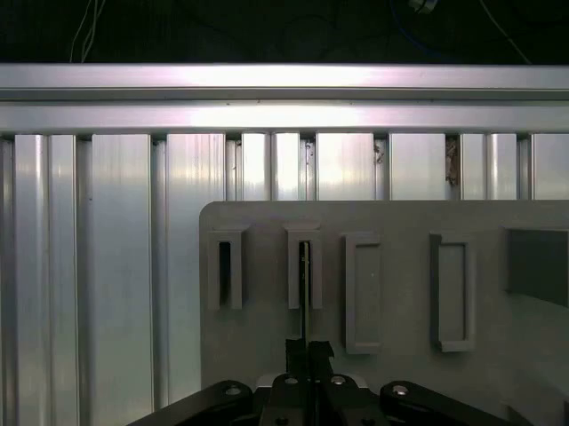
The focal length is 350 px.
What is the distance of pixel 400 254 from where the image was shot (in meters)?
0.18

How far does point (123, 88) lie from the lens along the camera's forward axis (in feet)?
0.60

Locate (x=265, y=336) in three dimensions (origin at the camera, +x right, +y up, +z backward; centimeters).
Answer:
(-0.9, -6.1, -18.1)

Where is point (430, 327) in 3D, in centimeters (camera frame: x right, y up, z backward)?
(7.7, -5.7, -18.2)

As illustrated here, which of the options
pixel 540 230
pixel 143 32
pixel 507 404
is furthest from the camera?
pixel 143 32

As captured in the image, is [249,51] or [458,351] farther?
[249,51]

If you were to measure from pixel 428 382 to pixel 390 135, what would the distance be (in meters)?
0.13

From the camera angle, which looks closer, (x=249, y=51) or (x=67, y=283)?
(x=67, y=283)

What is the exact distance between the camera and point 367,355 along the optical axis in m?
0.18

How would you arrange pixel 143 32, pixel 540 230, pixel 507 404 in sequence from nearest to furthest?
pixel 540 230 → pixel 507 404 → pixel 143 32

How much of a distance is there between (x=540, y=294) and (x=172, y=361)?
0.18m

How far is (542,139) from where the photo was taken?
19.2 cm

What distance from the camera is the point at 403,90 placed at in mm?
190

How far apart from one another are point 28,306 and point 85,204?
0.06 m

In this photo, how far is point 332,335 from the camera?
0.18 meters

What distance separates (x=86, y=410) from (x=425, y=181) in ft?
0.72

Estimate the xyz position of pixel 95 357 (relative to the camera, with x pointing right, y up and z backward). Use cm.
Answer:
(-10.0, -7.4, -18.6)

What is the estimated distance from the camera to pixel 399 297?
182 mm

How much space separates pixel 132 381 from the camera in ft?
0.61

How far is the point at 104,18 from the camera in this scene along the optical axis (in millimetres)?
1018

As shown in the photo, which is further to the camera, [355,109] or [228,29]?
[228,29]

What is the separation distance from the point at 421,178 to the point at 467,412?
0.408ft

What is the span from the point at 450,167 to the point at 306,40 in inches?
38.06
